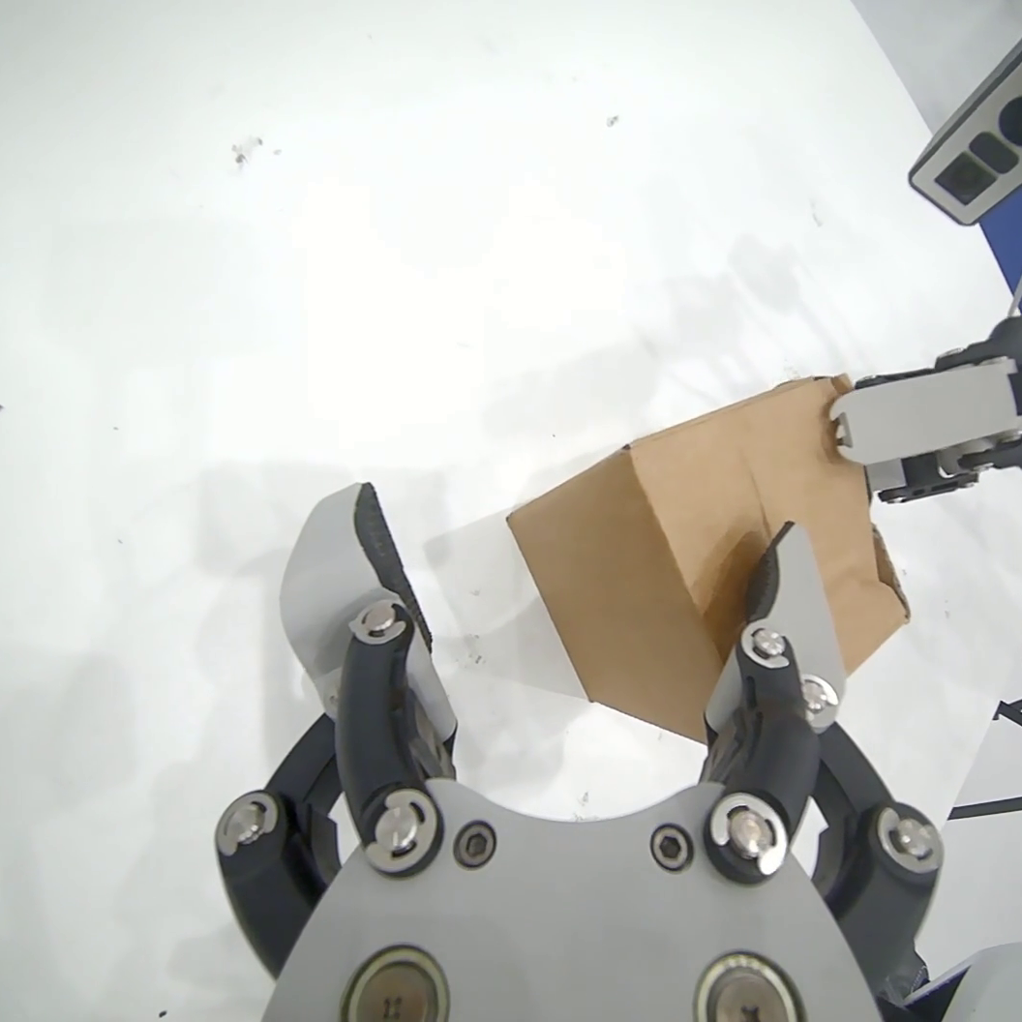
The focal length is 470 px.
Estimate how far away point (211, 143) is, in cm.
14.4
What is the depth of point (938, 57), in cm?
235.0
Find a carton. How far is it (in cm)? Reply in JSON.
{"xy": [636, 569], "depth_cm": 11.8}
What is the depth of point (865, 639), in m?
0.129
